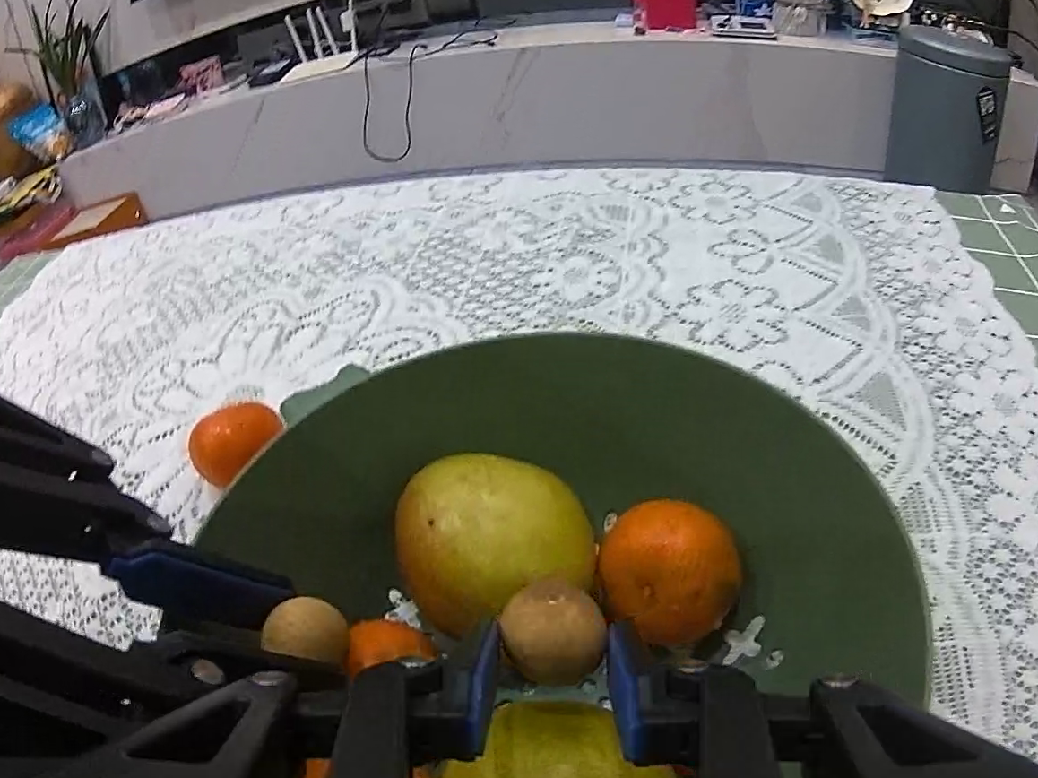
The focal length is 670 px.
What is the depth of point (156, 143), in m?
1.515
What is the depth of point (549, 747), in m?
0.154
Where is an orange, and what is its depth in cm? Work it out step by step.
Pixel: (667, 566)
Edge pixels: (610, 530), (728, 612)
Size in the image = √((728 - 610)² + (612 - 530)²) = 144 px
Real size ≈ 4.6 cm
Distance = focal length · real size / size in the image = 670 · 4.6 / 144 = 21.4 cm
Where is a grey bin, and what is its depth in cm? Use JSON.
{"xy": [951, 80], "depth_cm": 97.0}
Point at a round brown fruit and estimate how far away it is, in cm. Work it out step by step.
Pixel: (553, 626)
Edge pixels: (516, 592), (590, 672)
Size in the image = √((590 - 516)² + (672 - 592)²) = 109 px
Real size ≈ 2.4 cm
Distance = focal length · real size / size in the image = 670 · 2.4 / 109 = 14.8 cm
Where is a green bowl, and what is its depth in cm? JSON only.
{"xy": [633, 419], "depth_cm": 22.2}
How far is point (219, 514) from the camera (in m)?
0.184
